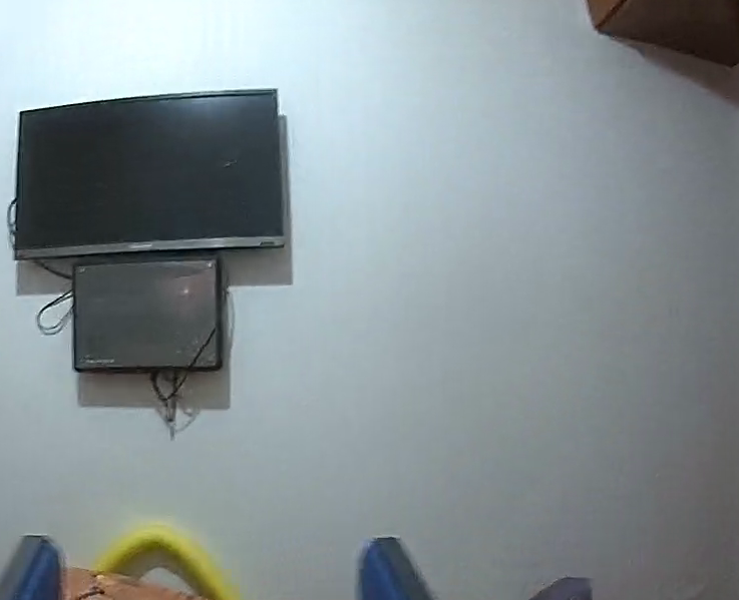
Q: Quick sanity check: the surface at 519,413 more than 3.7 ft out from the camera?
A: Yes.
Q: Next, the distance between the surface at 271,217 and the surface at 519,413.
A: 2.9 ft.
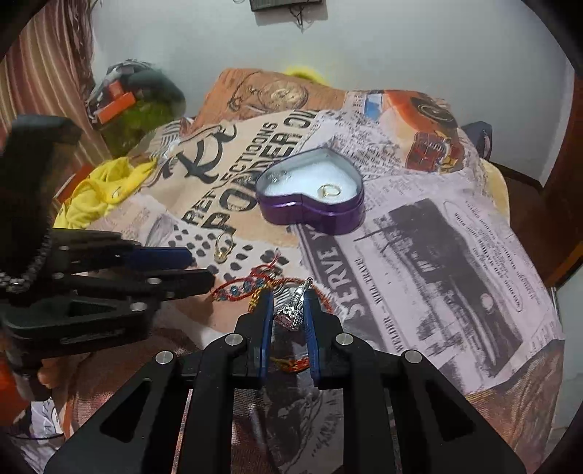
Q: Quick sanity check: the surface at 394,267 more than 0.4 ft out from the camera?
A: Yes.
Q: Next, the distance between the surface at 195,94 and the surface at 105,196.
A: 4.3 ft.
